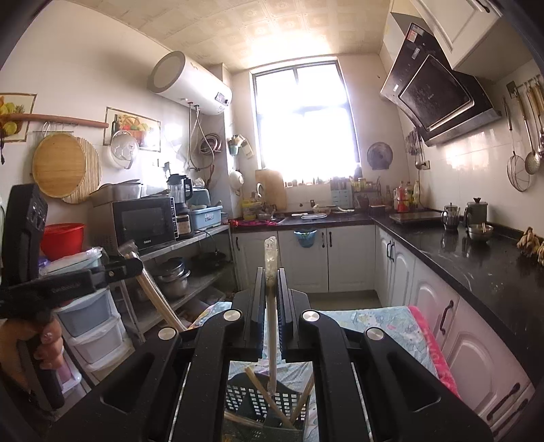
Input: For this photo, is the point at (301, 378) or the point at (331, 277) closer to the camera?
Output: The point at (301, 378)
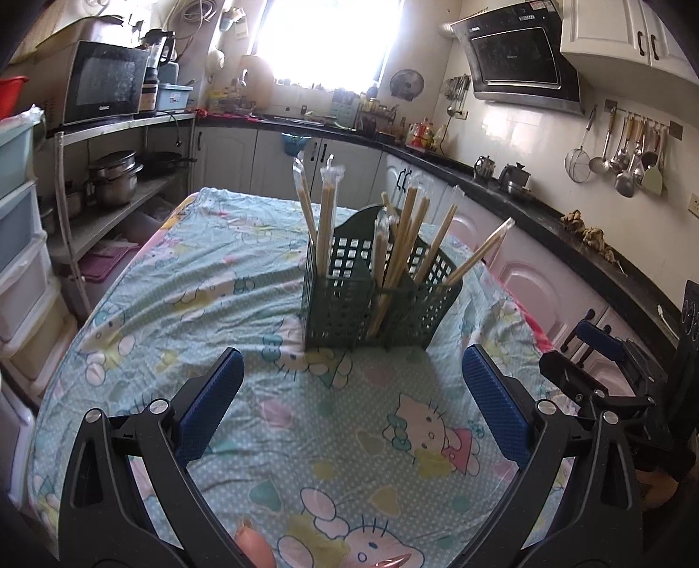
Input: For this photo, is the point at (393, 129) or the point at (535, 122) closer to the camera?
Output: The point at (535, 122)
